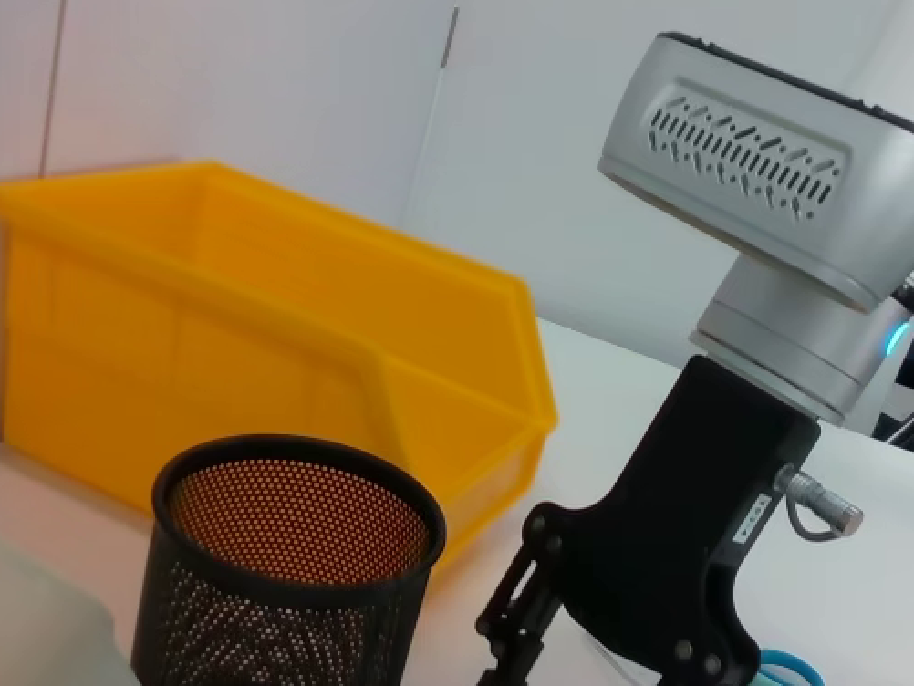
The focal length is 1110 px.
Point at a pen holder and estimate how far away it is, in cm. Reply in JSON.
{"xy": [292, 634], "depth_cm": 29.0}
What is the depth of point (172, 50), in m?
0.525
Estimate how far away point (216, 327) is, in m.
0.423
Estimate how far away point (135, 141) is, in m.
0.524
